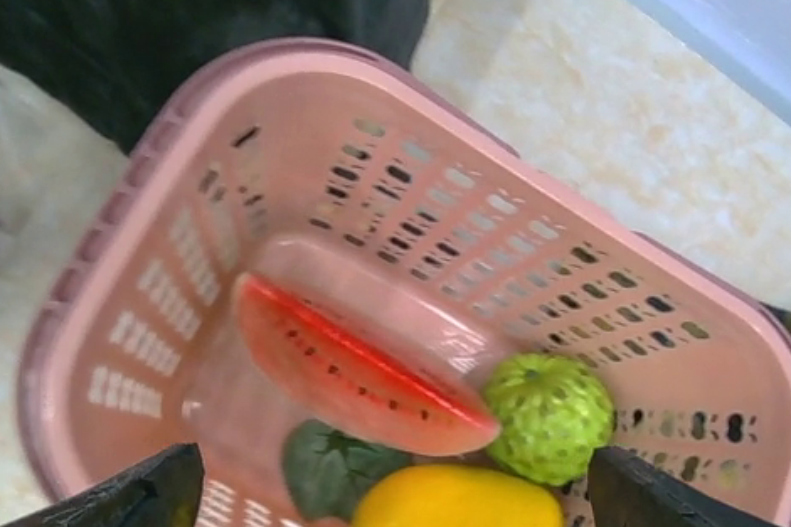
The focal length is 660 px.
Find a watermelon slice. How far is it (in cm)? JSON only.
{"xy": [357, 381], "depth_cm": 34.5}
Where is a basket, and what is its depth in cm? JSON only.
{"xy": [302, 162], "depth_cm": 30.0}
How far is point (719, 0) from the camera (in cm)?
49.8
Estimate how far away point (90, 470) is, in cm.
21.4
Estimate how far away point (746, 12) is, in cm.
49.7
